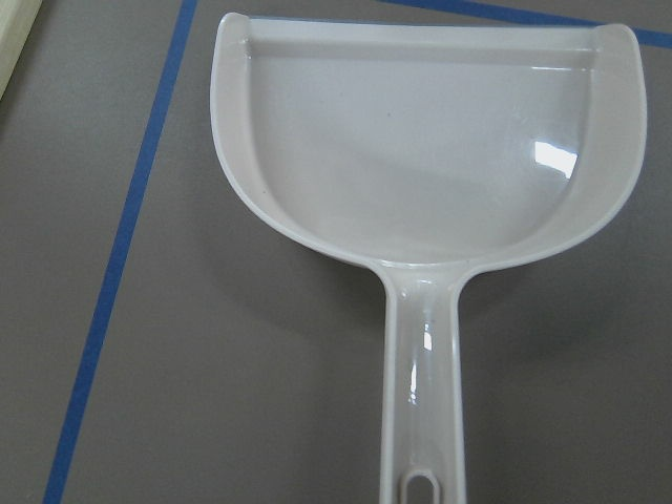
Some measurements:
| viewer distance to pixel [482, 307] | 27.2 centimeters |
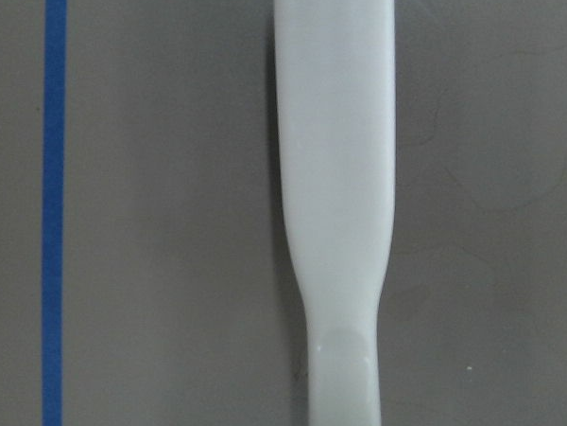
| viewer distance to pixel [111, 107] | 20.1 centimeters |
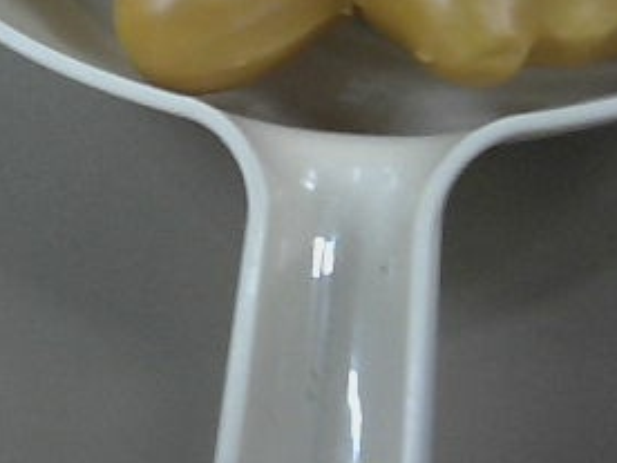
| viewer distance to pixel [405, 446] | 15.2 centimeters |
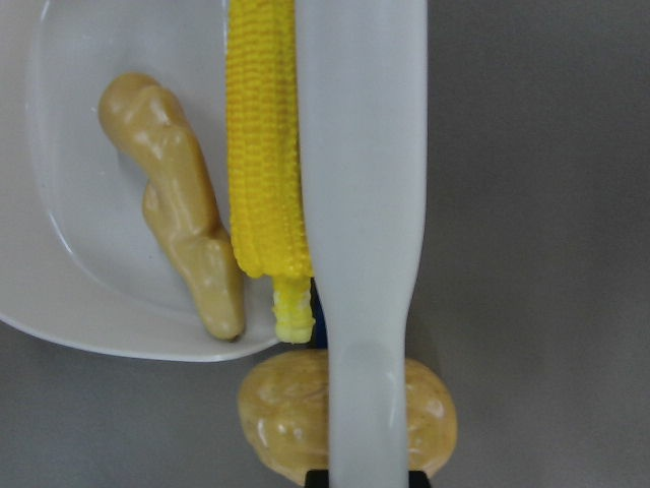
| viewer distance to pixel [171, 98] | 22.6 centimeters |
